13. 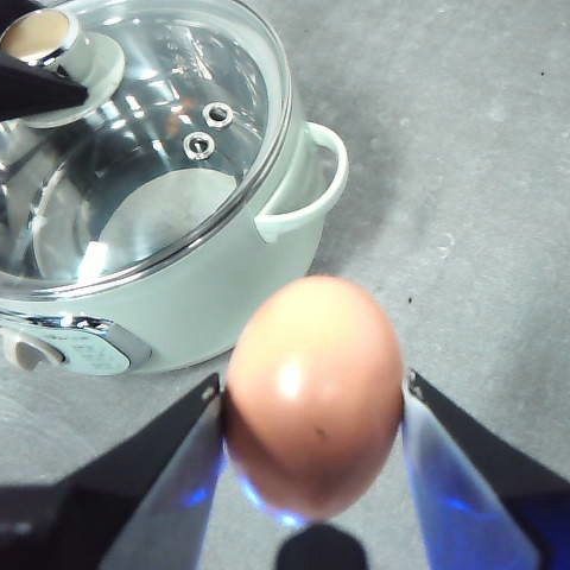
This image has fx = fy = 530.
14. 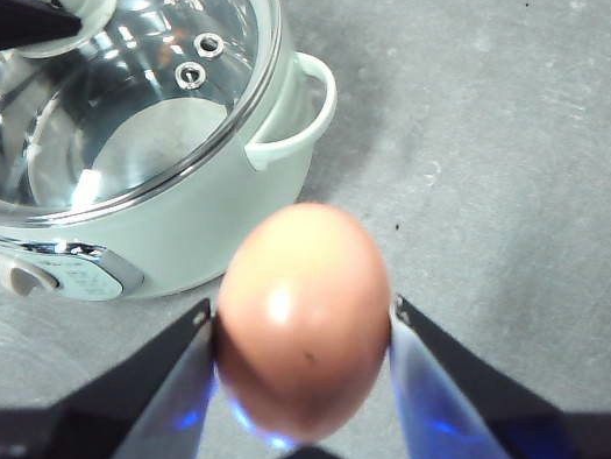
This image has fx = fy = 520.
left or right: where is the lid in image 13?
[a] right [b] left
b
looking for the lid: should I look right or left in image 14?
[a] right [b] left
b
